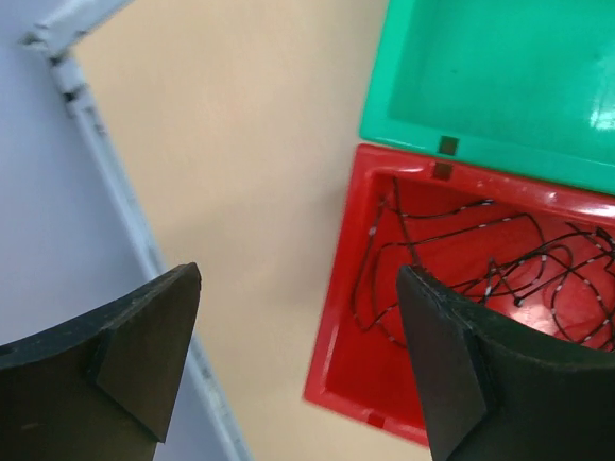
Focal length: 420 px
Q: Which of pixel 508,87 and pixel 155,284 is the camera farther from? Answer in JSON.
A: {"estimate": "pixel 508,87"}
Q: Camera distance of pixel 155,219, in inches? Answer in JSON.
A: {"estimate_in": 11.7}
Q: Between pixel 265,148 and pixel 90,245, which is at greater depth? Answer in JSON.
A: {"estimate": "pixel 90,245"}
Q: In terms of distance to the camera, which is greater: pixel 44,87 or pixel 607,22? Answer in JSON.
A: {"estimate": "pixel 44,87"}
Q: Measure the straight-line distance from pixel 90,245 to pixel 44,87. Measure in inches. Answer in JSON.
A: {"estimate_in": 5.2}
